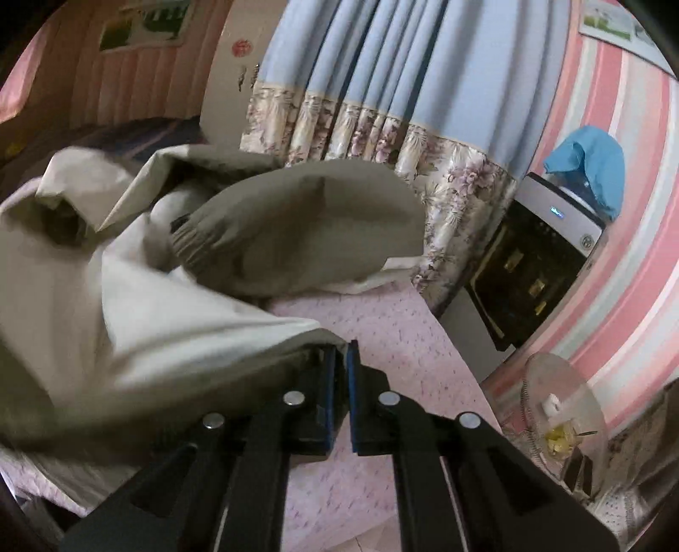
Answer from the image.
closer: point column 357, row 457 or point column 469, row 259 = point column 357, row 457
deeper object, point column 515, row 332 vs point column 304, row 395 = point column 515, row 332
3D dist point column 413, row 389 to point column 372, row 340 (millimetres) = 67
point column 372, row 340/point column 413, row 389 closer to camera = point column 413, row 389
